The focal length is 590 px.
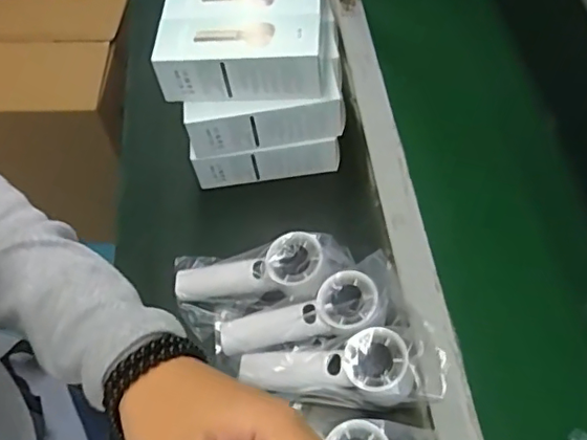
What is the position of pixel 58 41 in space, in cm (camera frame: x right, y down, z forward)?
(-48.1, -36.5, 121.6)

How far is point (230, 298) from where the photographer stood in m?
0.600

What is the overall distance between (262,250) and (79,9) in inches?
36.94

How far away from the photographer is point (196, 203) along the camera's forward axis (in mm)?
754

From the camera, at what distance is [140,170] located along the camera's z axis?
78.2 cm

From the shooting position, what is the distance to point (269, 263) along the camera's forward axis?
0.586 m

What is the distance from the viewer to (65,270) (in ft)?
1.014

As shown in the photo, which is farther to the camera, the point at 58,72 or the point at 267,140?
the point at 58,72

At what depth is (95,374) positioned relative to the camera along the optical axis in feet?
0.921

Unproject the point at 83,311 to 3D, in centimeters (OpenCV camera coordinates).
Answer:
(-10.4, 4.5, 29.4)

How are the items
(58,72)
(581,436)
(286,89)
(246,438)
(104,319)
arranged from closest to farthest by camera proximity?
(246,438)
(104,319)
(581,436)
(286,89)
(58,72)

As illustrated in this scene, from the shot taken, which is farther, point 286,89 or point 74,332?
point 286,89

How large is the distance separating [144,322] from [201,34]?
0.382 m

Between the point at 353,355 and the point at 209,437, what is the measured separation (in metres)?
0.293

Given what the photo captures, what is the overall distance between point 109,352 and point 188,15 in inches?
16.82

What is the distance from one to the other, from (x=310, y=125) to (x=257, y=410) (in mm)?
422

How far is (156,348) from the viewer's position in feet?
0.924

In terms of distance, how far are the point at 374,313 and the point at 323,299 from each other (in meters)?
0.053

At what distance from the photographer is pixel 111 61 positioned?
119.1 centimetres

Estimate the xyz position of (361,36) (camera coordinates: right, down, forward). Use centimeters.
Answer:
(9.6, -26.2, 84.0)

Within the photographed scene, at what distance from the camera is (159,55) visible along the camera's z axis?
0.573 m

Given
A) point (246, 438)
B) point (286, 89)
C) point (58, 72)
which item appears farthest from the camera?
point (58, 72)

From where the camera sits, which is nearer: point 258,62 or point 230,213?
point 258,62
